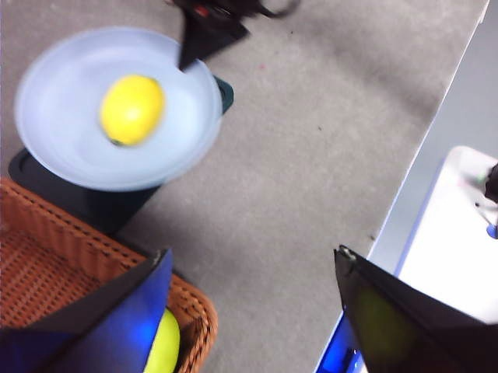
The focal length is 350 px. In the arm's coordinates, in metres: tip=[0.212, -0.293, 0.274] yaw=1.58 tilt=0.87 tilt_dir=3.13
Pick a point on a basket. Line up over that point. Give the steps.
Basket: pixel (57, 259)
Where the gripper would land: (248, 338)
Gap right in the picture ≈ -0.205 m
Gap up in the picture ≈ 0.077 m
Picture right, in the arm's axes = (cos(yaw), sin(yaw)) = (cos(1.58), sin(1.58)) = (-0.009, 1.000)
Picture up, in the arm's axes = (-sin(yaw), cos(yaw)) = (-1.000, -0.009)
Move = gap right · picture right + gap up · picture up = -0.205 · (-0.009, 1.000) + 0.077 · (-1.000, -0.009) = (-0.075, -0.206) m
Goal = tip + move = (0.212, -0.293) + (-0.075, -0.206) = (0.137, -0.499) m
Distance to move = √((-0.075)² + (-0.206)²) = 0.219 m
Lined up already (within 0.02 m)? 0.219 ≥ 0.02, so no
